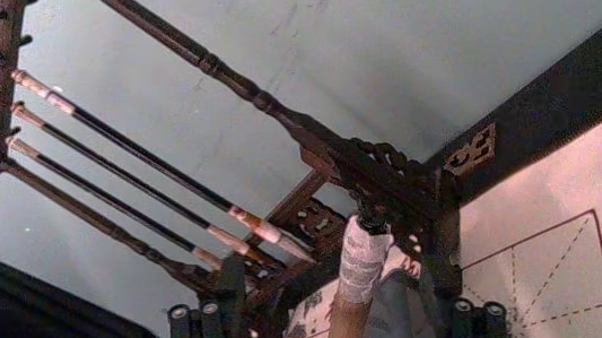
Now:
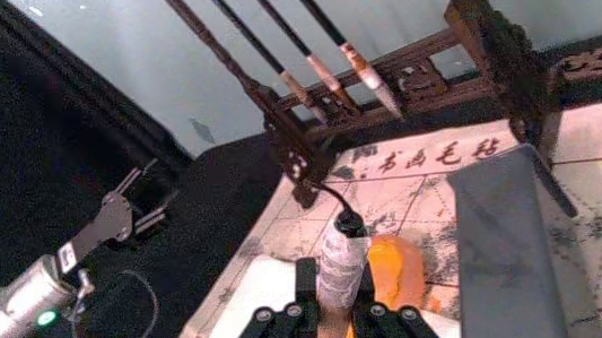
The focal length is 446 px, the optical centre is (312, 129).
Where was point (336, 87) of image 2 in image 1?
[245, 250]
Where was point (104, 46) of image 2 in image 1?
[59, 261]
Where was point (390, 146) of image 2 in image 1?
[331, 289]
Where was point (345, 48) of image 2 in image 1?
[233, 212]
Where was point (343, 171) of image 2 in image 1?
[297, 329]
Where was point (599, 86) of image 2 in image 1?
[483, 174]
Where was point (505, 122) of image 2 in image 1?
hidden
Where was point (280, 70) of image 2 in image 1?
[191, 248]
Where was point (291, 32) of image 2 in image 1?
[184, 210]
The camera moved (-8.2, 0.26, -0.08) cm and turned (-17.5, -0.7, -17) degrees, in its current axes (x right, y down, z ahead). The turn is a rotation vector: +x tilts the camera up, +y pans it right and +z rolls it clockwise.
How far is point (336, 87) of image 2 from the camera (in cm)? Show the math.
In image 1: (245, 250)
Lens distortion: small
Without the rotation = (245, 250) rotated by (17.5, 0.7, 17) degrees = (241, 90)
Parallax in x = 241 - 336 = -95 px
Pixels from centre = 241 - 312 = -71 px
Depth = (focal length × move right - pixels from centre × move ahead) / parallax = (446 × (-8.2) - (-71) × (-0.08)) / (-95) = (-3657.2 - 5.68) / (-95) = -3662.88 / (-95) = 38.6 cm
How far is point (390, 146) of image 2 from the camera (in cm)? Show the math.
In image 1: (331, 289)
Lens distortion: small
Without the rotation = (331, 289) rotated by (17.5, 0.7, 17) degrees = (310, 148)
Parallax in x = 310 - 390 = -80 px
Pixels from centre = 310 - 312 = -2 px
Depth = (focal length × move right - pixels from centre × move ahead) / parallax = (446 × (-8.2) - (-2) × (-0.08)) / (-80) = (-3657.2 - 0.16) / (-80) = -3657.36 / (-80) = 45.7 cm
